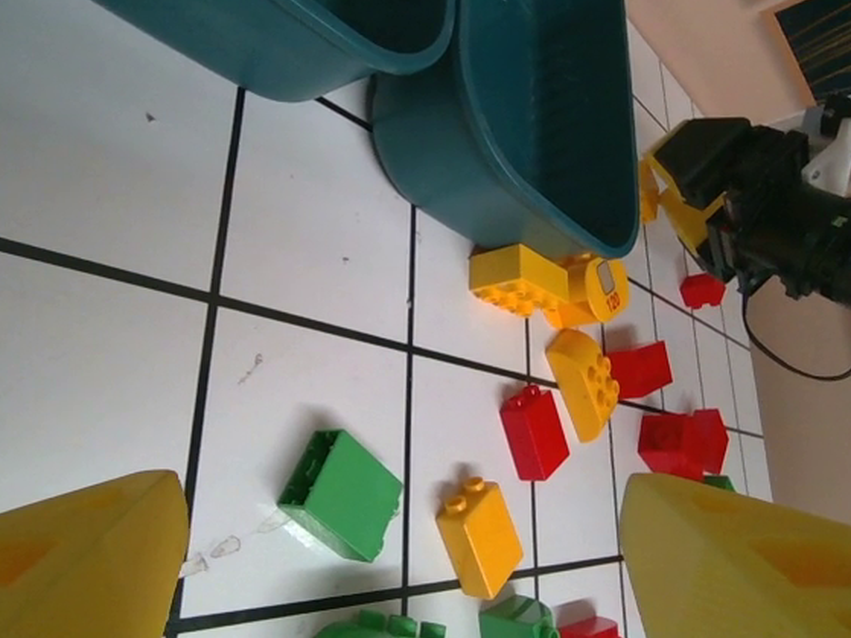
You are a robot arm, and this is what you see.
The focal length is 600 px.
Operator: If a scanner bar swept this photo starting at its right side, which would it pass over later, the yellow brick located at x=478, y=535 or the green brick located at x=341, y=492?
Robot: The green brick.
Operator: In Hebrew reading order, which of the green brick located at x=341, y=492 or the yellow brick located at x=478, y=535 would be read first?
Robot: The yellow brick.
